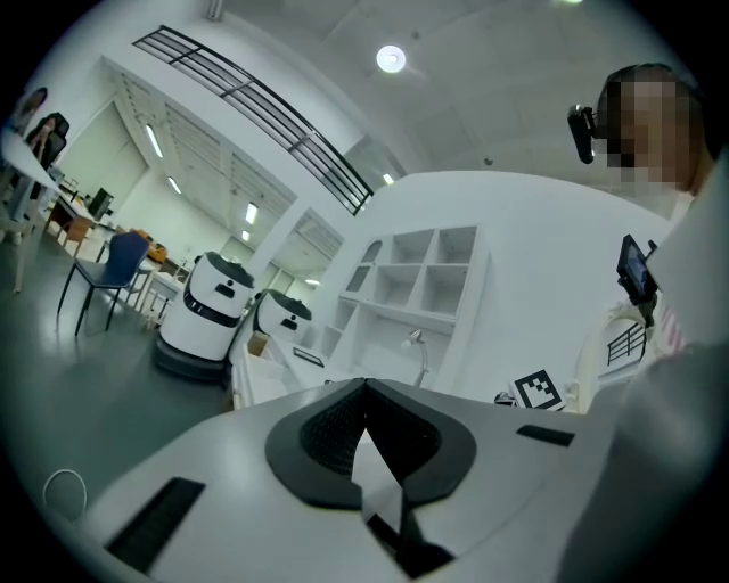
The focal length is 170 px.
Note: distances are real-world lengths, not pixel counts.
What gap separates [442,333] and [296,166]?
271.3cm

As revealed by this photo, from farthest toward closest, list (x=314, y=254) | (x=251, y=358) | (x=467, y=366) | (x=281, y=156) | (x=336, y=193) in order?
(x=314, y=254) → (x=336, y=193) → (x=281, y=156) → (x=467, y=366) → (x=251, y=358)

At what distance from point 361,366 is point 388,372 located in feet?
0.81

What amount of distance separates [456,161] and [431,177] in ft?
8.59

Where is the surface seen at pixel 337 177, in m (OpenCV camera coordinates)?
(-0.454, -2.024, 2.641)

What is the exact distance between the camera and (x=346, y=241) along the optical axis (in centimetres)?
255.7

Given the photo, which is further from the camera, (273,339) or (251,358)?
(273,339)

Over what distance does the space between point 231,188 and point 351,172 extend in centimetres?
233.3

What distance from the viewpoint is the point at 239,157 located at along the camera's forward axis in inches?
78.15

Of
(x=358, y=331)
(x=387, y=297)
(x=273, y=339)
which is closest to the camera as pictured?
(x=273, y=339)

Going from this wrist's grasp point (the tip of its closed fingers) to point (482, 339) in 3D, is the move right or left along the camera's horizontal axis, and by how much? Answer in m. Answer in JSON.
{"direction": "right", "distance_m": 0.618}

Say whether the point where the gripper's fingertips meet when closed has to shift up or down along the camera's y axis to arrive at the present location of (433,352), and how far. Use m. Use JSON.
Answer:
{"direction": "down", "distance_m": 0.289}

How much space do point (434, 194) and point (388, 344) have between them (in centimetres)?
168.5

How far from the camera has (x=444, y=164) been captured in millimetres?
3612

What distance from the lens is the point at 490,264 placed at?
3.091 feet

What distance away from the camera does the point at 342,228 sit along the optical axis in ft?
8.60

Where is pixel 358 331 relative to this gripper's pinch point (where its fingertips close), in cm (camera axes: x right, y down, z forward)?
(-4.9, 22.7, 111.5)

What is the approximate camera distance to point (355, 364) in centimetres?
123.9

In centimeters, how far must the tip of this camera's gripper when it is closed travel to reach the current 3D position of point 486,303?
102.3

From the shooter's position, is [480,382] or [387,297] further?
[387,297]

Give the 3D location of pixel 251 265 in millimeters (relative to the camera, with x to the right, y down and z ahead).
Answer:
(-1401, -341, 1906)

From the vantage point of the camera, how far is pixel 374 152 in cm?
334.9

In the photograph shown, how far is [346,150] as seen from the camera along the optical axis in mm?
2869

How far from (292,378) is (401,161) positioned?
4.51 m

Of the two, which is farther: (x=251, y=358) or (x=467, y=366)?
(x=467, y=366)

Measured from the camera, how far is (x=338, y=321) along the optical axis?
141.2cm

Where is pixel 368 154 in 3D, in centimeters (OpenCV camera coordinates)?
(10.9, -331.2, 343.7)
